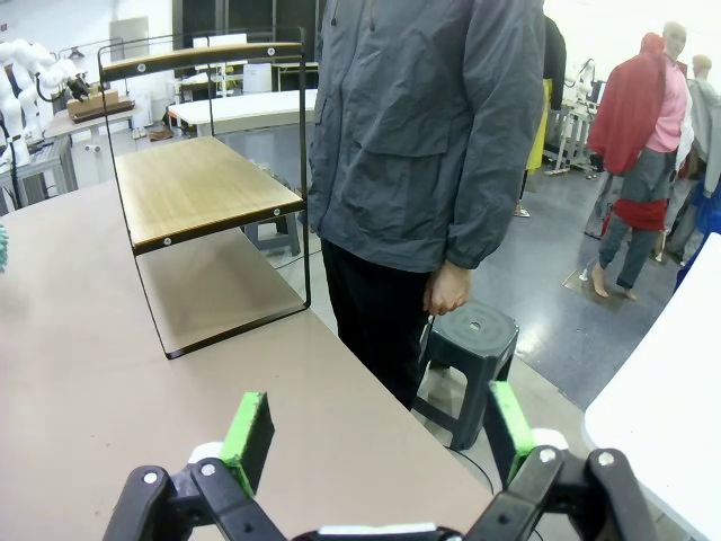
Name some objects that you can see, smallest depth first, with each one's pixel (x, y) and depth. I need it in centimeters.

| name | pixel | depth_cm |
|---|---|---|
| white table | [90, 395] | 39.7 |
| white table | [661, 409] | 41.3 |
| gray plastic stool | [479, 340] | 120.4 |
| red jacket | [632, 99] | 158.9 |
| clothed mannequin | [642, 131] | 162.2 |
| white table | [61, 126] | 173.0 |
| white table | [268, 109] | 178.3 |
| cardboard box | [74, 107] | 184.7 |
| clothed mannequin | [555, 47] | 234.9 |

